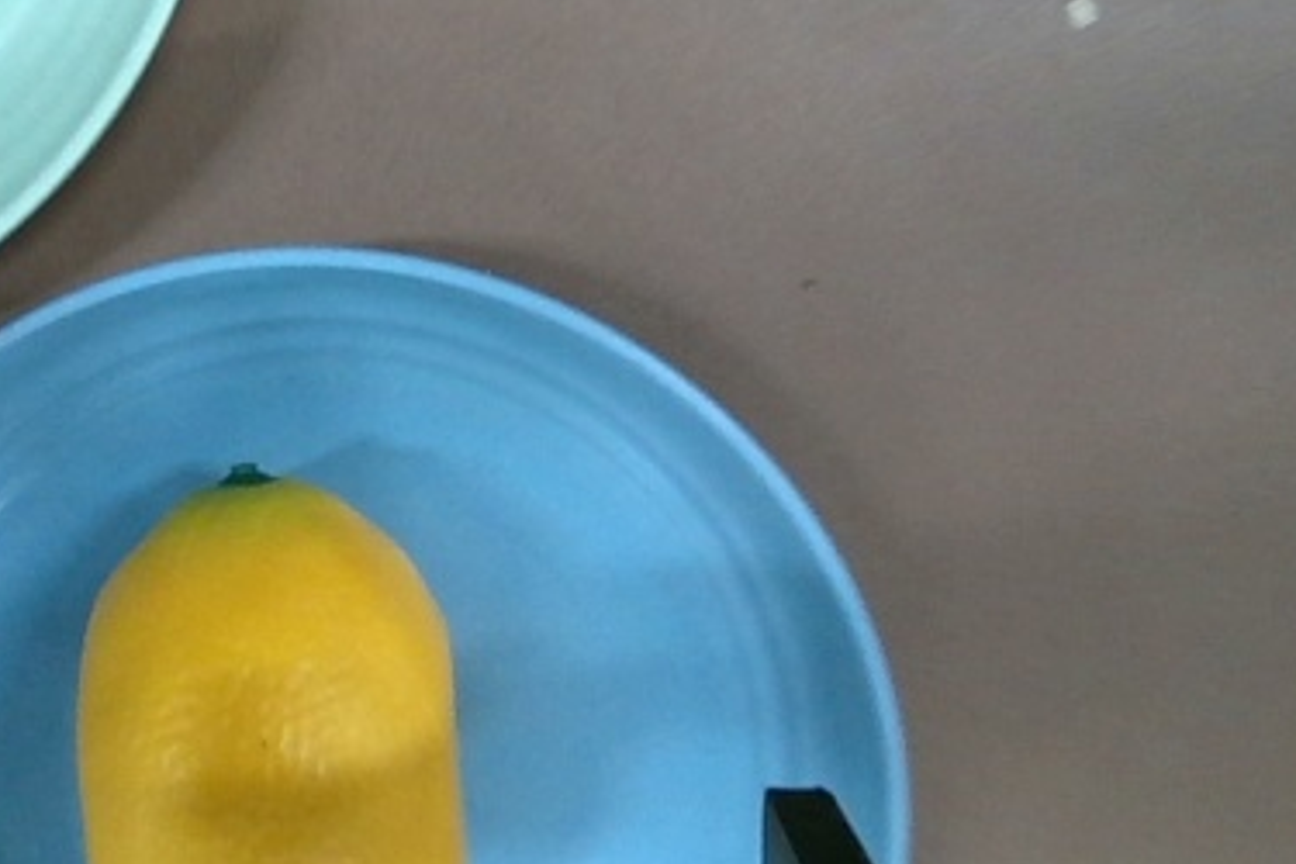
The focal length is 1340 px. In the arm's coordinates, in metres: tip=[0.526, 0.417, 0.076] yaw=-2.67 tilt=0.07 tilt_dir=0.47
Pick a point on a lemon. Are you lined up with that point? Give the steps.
Lemon: at (267, 703)
Where the gripper would land: (393, 729)
Offset right in the picture ≈ -0.016 m
Offset up in the picture ≈ 0.006 m
Picture right, in the arm's axes = (cos(yaw), sin(yaw)) = (cos(-2.67), sin(-2.67)) = (-0.891, -0.454)
Picture up, in the arm's axes = (-sin(yaw), cos(yaw)) = (0.454, -0.891)
Move = offset right × picture right + offset up × picture up = -0.016 × (-0.891, -0.454) + 0.006 × (0.454, -0.891) = (0.017, 0.002) m
Goal = tip + move = (0.526, 0.417) + (0.017, 0.002) = (0.543, 0.419) m
Length of the move = √(0.017² + 0.002²) = 0.017 m
Lined up (within 0.02 m)? 0.017 < 0.02, so yes
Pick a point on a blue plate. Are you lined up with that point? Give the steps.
Blue plate: at (668, 654)
Where the gripper would land: (393, 729)
Offset right in the picture ≈ 0.043 m
Offset up in the picture ≈ -0.005 m, ignoring height (the point only appears above the landing spot because of the viewpoint)
Picture right, in the arm's axes = (cos(yaw), sin(yaw)) = (cos(-2.67), sin(-2.67)) = (-0.891, -0.454)
Picture up, in the arm's axes = (-sin(yaw), cos(yaw)) = (0.454, -0.891)
Move = offset right × picture right + offset up × picture up = 0.043 × (-0.891, -0.454) + (-0.005) × (0.454, -0.891) = (-0.041, -0.015) m
Goal = tip + move = (0.526, 0.417) + (-0.041, -0.015) = (0.485, 0.402) m
Length of the move = √((-0.041)² + (-0.015)²) = 0.044 m
Lined up (within 0.02 m)? 0.044 ≥ 0.02, so no
